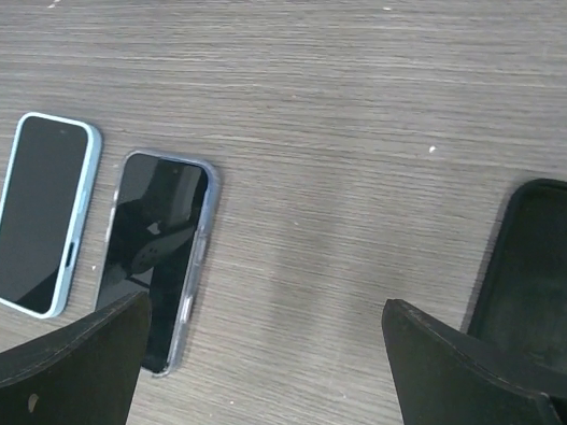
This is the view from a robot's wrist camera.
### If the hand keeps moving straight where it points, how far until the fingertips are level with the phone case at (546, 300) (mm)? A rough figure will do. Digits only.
44

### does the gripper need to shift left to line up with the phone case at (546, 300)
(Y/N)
N

